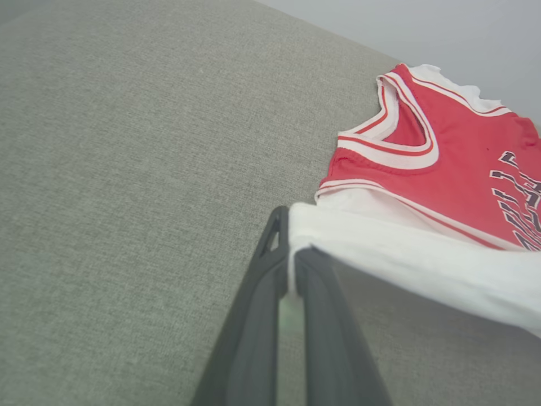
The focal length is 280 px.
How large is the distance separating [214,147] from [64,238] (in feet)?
0.34

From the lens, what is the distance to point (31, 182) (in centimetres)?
17.0

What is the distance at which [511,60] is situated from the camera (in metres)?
0.49

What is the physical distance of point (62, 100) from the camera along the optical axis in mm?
208

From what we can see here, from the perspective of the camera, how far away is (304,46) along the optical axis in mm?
327

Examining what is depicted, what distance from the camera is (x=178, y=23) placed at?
302mm

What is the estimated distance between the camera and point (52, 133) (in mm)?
191

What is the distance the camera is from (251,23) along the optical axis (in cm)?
33.5

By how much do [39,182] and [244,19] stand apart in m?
0.29

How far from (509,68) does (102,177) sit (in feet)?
2.43

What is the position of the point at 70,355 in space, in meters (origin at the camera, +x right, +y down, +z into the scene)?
(-0.089, 0.068, 0.130)

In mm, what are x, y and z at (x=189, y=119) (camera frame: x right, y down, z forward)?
(-61, -64, 216)

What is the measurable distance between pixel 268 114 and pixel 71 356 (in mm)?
199

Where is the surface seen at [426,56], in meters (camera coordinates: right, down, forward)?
(0.335, -0.318, 0.546)

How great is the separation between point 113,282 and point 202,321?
0.163 feet

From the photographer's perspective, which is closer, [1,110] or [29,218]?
[29,218]

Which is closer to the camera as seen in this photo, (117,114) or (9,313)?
(9,313)

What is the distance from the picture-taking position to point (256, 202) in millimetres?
187

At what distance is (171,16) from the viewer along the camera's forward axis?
308 mm

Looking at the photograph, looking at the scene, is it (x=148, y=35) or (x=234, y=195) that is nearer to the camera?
(x=234, y=195)

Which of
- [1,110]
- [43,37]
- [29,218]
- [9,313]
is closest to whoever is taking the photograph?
[9,313]

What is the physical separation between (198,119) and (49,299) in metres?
0.14

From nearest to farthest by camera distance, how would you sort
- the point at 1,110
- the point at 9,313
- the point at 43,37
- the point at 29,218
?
the point at 9,313 → the point at 29,218 → the point at 1,110 → the point at 43,37
